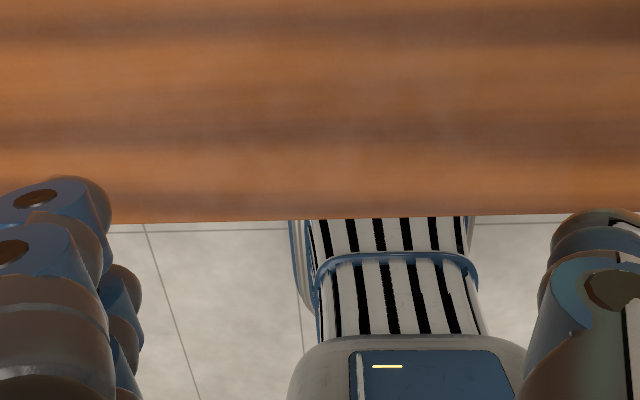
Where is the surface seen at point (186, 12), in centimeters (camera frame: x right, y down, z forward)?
(-6.9, -9.6, 19.9)

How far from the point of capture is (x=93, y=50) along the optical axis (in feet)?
0.689

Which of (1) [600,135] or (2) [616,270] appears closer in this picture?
(2) [616,270]

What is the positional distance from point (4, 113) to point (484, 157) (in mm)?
286

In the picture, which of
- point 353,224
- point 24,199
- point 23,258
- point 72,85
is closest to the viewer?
point 23,258

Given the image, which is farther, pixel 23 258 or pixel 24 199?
pixel 24 199

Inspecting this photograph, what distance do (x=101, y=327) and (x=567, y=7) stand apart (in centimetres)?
23.4

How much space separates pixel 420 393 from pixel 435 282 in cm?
23.9

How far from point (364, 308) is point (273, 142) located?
472 mm

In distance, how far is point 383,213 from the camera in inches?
9.98

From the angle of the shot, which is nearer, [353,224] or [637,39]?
[637,39]

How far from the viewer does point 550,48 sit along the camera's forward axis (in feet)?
0.660

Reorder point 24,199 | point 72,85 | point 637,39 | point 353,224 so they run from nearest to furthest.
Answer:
point 24,199 → point 637,39 → point 72,85 → point 353,224

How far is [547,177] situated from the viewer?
23.7cm

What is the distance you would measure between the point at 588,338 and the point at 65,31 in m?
0.255

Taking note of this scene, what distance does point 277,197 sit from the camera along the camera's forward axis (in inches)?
9.87

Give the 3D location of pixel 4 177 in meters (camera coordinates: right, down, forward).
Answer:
(-0.204, -0.015, 0.251)

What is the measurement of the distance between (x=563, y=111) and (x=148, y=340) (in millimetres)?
1543

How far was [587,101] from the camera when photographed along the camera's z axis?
0.700ft

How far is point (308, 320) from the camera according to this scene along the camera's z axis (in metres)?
1.348

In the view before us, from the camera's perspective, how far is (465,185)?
0.241 meters

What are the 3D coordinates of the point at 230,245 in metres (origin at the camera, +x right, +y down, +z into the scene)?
(-0.277, 0.141, 1.202)

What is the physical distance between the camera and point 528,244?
3.802 ft
